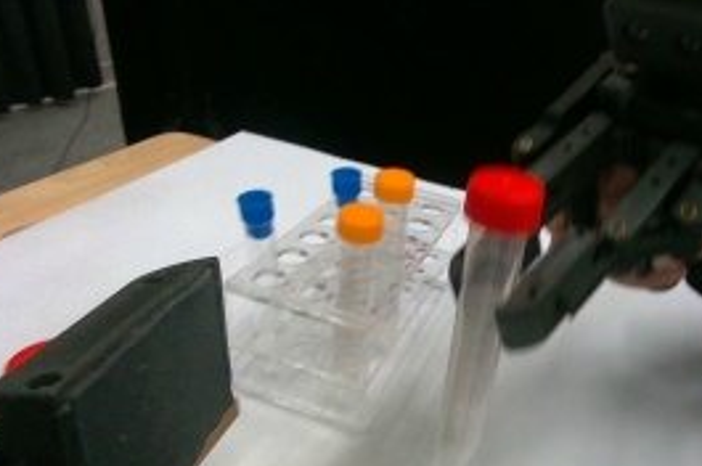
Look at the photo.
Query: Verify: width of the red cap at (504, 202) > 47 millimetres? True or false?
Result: False
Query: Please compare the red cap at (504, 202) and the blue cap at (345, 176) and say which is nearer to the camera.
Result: The red cap
